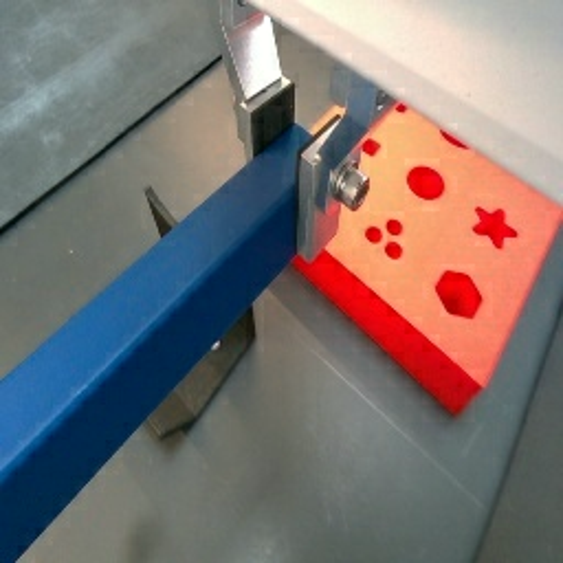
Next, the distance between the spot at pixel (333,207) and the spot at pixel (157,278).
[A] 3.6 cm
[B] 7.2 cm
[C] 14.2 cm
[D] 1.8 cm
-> B
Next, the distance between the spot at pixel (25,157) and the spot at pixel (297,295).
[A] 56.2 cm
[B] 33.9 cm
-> B
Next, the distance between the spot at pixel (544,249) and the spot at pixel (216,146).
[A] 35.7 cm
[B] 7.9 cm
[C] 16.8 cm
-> A
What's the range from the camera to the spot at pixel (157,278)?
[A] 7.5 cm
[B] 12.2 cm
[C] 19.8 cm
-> B
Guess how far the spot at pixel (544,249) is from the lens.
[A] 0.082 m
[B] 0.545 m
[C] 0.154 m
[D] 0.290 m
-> D
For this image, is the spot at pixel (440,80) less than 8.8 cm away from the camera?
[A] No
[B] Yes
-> B
